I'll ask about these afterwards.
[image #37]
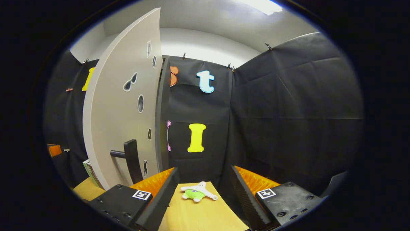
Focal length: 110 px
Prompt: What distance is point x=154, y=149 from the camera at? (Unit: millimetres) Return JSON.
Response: {"value_mm": 366}

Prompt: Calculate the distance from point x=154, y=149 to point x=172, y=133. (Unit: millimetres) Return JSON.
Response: {"value_mm": 551}

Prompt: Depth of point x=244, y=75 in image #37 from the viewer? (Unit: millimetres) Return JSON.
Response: {"value_mm": 966}

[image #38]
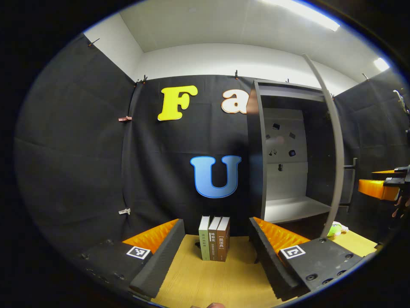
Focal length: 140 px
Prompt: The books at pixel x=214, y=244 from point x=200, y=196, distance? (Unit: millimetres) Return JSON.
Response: {"value_mm": 399}

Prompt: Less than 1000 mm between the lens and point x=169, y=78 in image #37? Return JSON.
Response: {"value": true}

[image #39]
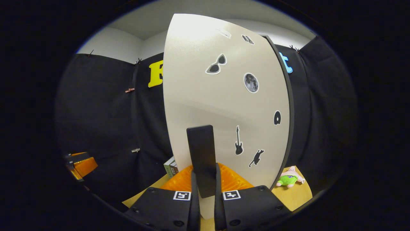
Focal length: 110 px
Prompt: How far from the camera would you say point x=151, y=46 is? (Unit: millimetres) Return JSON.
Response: {"value_mm": 826}

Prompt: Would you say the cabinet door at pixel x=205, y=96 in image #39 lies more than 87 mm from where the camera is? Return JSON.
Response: {"value": true}

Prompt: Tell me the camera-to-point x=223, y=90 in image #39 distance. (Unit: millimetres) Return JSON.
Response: {"value_mm": 137}

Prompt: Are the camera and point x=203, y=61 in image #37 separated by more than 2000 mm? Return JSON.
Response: {"value": false}

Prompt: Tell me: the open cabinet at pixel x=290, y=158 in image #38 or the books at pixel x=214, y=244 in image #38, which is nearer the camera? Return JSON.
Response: {"value": "books"}

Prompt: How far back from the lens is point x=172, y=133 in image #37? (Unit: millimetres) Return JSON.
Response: {"value_mm": 910}

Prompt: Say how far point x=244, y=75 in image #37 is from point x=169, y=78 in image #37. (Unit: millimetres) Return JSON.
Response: {"value_mm": 735}

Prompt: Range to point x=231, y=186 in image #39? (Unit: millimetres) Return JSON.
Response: {"value_mm": 74}

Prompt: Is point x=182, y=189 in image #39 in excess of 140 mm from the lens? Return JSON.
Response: {"value": false}

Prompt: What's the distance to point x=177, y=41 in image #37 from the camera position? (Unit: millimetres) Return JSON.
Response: {"value_mm": 996}

